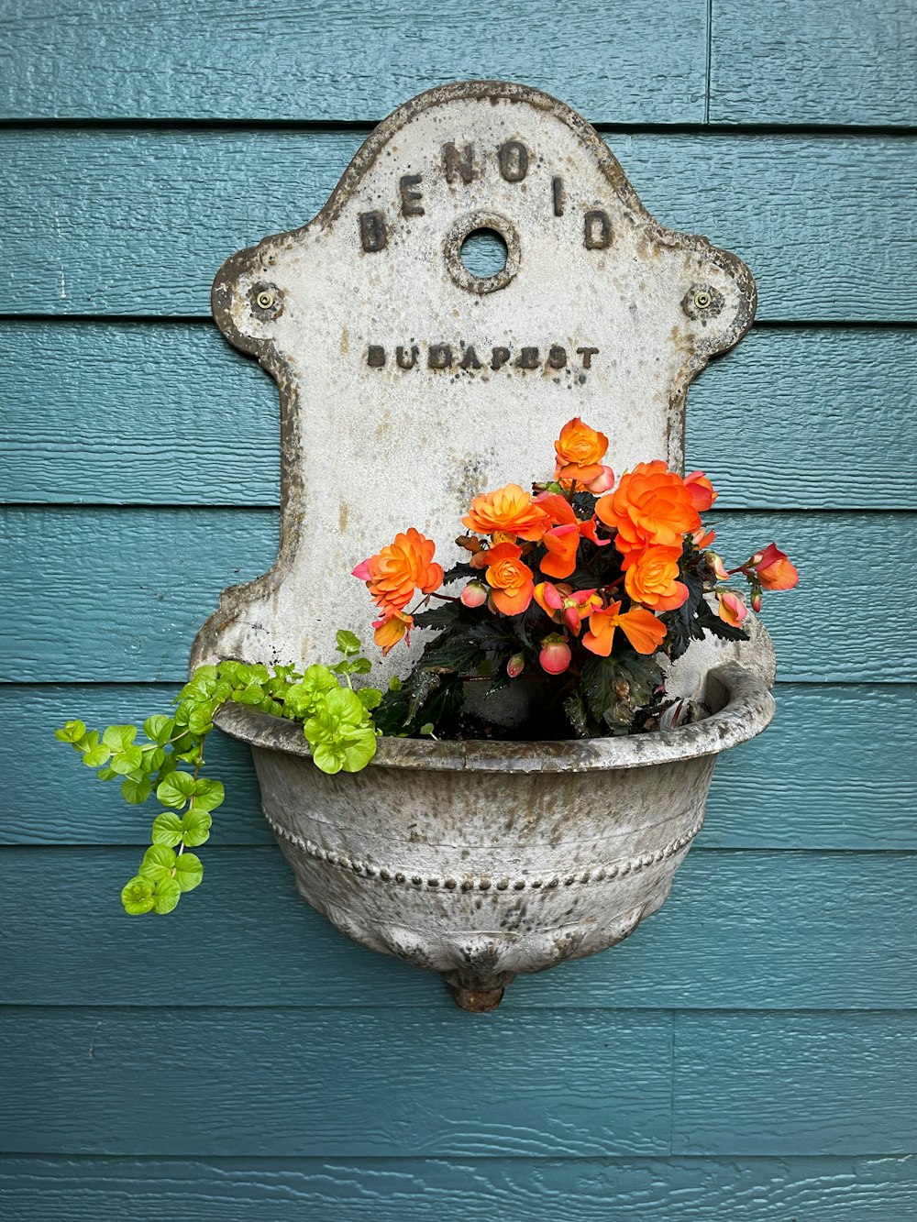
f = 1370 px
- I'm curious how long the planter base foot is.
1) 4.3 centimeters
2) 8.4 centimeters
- 1)
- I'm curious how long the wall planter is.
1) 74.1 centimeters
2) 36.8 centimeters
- 1)
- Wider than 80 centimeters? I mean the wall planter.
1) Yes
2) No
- 2)
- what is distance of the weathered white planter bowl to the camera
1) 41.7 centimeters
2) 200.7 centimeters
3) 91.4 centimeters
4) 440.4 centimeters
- 3)
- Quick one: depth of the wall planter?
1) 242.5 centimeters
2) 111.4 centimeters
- 2)
